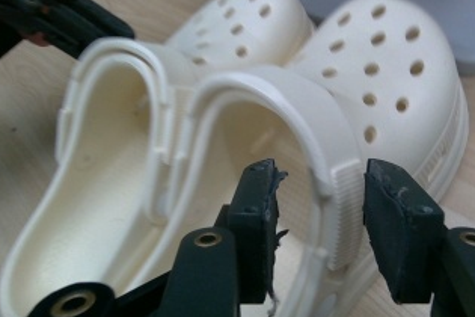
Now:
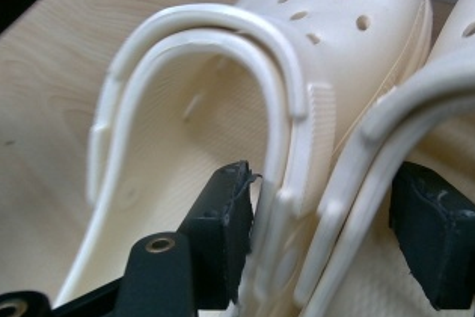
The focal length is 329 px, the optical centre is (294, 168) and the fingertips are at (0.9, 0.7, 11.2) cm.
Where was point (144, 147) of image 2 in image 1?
[98, 127]
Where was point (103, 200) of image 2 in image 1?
[65, 160]
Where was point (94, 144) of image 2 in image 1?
[61, 121]
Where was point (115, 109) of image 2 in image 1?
[76, 99]
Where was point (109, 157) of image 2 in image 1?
[71, 131]
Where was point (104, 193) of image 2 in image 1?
[67, 156]
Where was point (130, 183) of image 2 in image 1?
[86, 151]
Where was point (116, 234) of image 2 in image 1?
[74, 185]
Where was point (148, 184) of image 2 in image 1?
[101, 155]
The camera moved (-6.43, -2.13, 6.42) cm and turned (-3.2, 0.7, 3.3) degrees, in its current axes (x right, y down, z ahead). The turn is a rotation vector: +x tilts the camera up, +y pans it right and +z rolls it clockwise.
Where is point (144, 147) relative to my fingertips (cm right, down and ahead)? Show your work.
Same point in image 1: (98, 127)
Lens distortion: small
With the camera's turn undone = (98, 127) rotated by (3.2, -0.7, -3.3) degrees = (88, 120)
Disparity in x = 88 − 144 = -56 px
Pixels from centre = 88 − 294 = -206 px
Depth = (focal length × move right − pixels from centre × move ahead) ÷ disparity = (329 × (-6.43) − (-206) × 6.42) ÷ (-56) = (-2115.47 − (-1322.52)) ÷ (-56) = -792.95 ÷ (-56) = 14.2 cm
Right of the camera = (x − centre x) × depth ÷ focal length = (144 − 294) × 14.2 ÷ 329 = -6.5 cm
Down from the camera = (y − centre y) × depth ÷ focal length = (147 − 168) × 14.2 ÷ 329 = -0.9 cm
Offset = (right, down, depth) − fingertips = (-6.5, -0.9, 14.2) − (0.9, 0.7, 11.2) = (-7.4, -1.6, 3.0) cm
If I closed now, would that point be between the fingertips? no
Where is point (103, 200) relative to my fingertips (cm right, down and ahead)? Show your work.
Same point in image 1: (65, 160)
Lens distortion: small
With the camera's turn undone = (65, 160) rotated by (3.2, -0.7, -3.3) degrees = (58, 155)
Disparity in x = 58 − 103 = -45 px
Pixels from centre = 58 − 294 = -236 px
Depth = (focal length × move right − pixels from centre × move ahead) ÷ disparity = (329 × (-6.43) − (-236) × 6.42) ÷ (-45) = (-2115.47 − (-1515.12)) ÷ (-45) = -600.35 ÷ (-45) = 13.3 cm
Right of the camera = (x − centre x) × depth ÷ focal length = (103 − 294) × 13.3 ÷ 329 = -7.7 cm
Down from the camera = (y − centre y) × depth ÷ focal length = (200 − 168) × 13.3 ÷ 329 = 1.3 cm
Offset = (right, down, depth) − fingertips = (-7.7, 1.3, 13.3) − (0.9, 0.7, 11.2) = (-8.6, 0.6, 2.1) cm
If I closed now, would that point be between the fingertips? no
